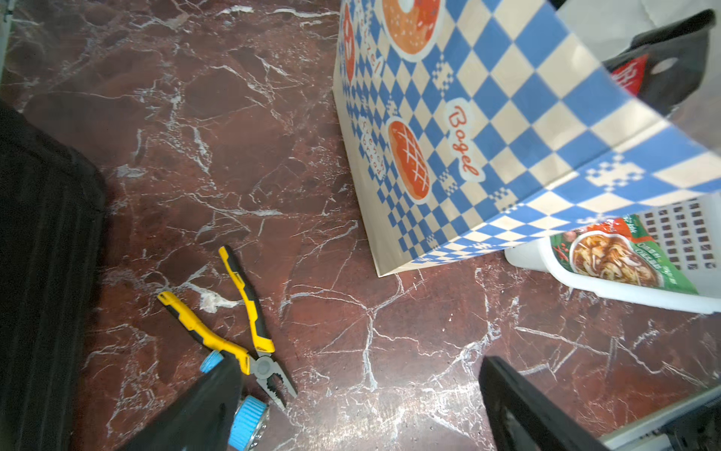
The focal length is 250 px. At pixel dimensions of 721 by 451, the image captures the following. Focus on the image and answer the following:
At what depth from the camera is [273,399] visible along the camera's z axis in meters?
0.257

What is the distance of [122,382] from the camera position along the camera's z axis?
0.251m

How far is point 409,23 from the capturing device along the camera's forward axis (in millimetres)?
126

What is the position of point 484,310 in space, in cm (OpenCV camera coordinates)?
(16.6, 10.7, 33.7)

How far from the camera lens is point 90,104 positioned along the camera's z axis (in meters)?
0.320

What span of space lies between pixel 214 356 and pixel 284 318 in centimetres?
7.4

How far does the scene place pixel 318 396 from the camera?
0.910 ft

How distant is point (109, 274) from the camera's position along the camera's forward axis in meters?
0.274

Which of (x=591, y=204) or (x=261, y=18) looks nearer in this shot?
(x=591, y=204)

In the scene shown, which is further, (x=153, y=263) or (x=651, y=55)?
(x=153, y=263)

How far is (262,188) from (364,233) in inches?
5.67

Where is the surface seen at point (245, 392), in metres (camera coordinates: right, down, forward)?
(-0.120, 0.165, 0.265)

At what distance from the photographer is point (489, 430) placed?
0.977ft

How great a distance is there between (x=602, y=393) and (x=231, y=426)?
0.465 m

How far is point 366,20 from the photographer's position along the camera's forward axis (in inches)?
6.48

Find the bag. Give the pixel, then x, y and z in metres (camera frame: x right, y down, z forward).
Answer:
(507,117), at (0.056, -0.038, 0.096)

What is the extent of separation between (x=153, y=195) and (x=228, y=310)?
0.160 meters

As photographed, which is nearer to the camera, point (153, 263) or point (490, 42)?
point (490, 42)
